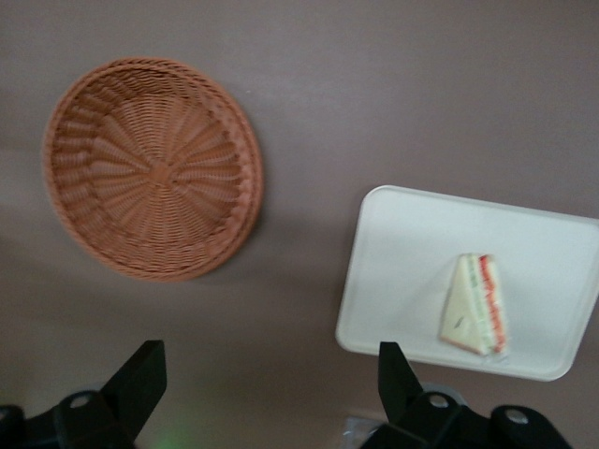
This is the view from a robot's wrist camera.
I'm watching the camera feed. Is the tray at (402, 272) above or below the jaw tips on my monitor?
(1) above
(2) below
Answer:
1
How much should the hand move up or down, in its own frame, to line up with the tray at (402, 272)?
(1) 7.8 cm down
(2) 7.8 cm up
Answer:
1
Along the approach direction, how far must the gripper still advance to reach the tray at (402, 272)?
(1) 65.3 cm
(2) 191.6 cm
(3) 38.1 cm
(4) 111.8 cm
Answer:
3
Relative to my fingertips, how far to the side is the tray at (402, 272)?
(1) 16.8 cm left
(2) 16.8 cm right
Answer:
2
